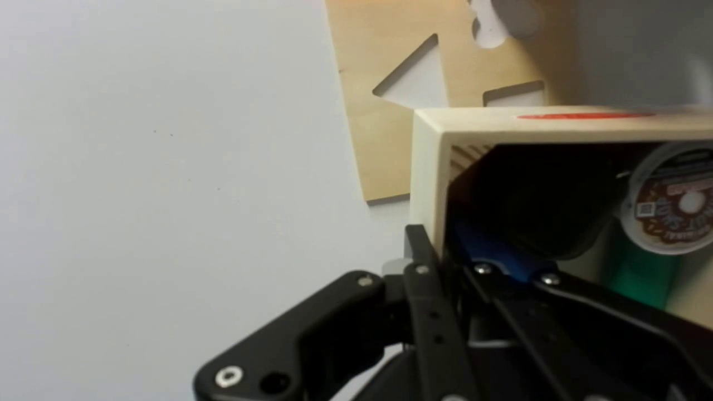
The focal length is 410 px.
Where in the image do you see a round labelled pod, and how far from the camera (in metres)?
(674, 197), 0.162 metres

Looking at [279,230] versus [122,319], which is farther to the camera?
[122,319]

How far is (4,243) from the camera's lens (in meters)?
0.294

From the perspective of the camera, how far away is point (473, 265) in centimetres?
12.9

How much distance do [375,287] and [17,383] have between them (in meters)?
0.361

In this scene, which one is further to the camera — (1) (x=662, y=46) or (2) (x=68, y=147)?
(2) (x=68, y=147)

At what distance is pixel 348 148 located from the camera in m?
0.252

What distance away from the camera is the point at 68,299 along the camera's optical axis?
0.981 feet

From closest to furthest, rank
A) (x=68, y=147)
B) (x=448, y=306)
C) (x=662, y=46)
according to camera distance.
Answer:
(x=448, y=306) → (x=662, y=46) → (x=68, y=147)

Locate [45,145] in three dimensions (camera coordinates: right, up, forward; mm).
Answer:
(-210, 38, 273)

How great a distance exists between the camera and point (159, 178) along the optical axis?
27.0cm

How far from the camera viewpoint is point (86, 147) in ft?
0.887

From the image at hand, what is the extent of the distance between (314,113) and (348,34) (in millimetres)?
50

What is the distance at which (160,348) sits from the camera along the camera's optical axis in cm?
30.0

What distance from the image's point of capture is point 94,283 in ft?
0.963

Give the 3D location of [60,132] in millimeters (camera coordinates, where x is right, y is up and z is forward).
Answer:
(-197, 46, 270)

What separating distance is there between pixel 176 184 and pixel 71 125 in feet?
0.259

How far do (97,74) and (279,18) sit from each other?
0.403 ft
